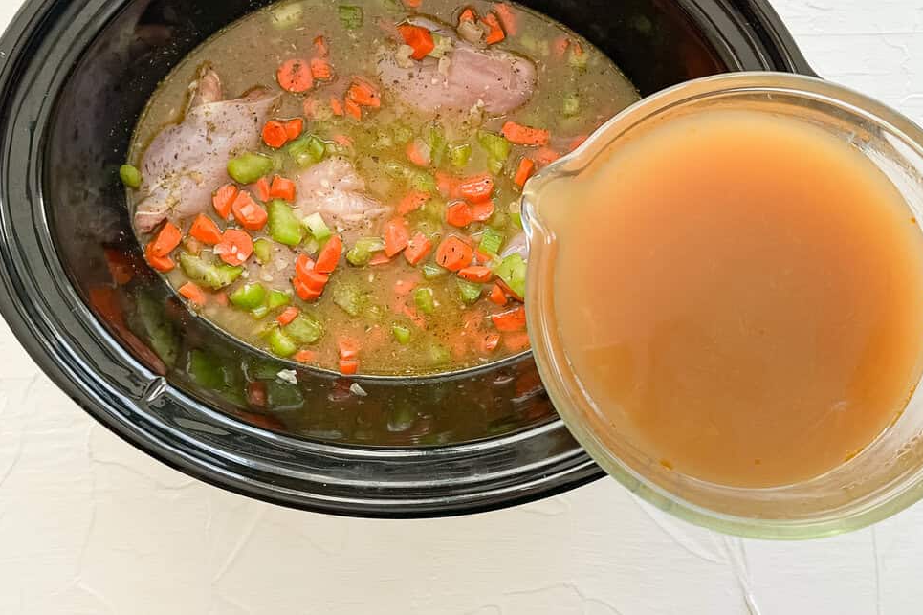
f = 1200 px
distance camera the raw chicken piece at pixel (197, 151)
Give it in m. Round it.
0.57 metres
